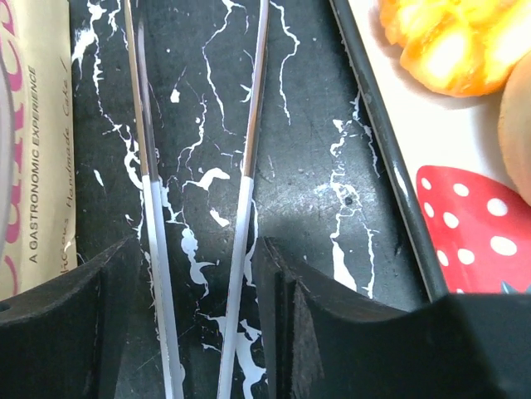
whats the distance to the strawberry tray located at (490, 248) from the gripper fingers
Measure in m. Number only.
0.126
